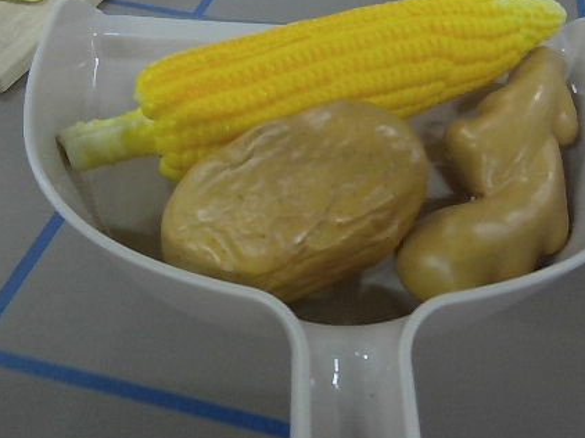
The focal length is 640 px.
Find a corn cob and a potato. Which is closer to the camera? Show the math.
Corn cob: at (409, 54), depth ≈ 22.6 cm
Potato: at (316, 193), depth ≈ 19.9 cm
Comparison: 19.9 < 22.6
Closer to the camera: potato
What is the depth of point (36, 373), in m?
0.375
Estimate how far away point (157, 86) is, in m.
0.216
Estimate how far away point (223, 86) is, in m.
0.218
